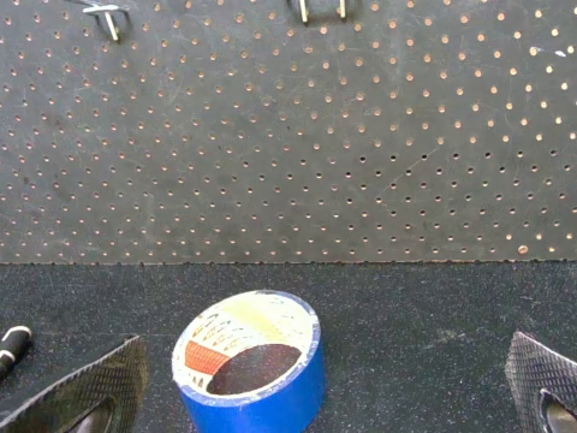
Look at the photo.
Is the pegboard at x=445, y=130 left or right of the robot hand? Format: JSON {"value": "right"}
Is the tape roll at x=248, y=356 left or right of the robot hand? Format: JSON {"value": "left"}
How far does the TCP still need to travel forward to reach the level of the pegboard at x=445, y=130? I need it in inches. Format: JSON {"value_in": 9.3}
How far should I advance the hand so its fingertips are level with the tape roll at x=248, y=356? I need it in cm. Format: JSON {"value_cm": 13.3}
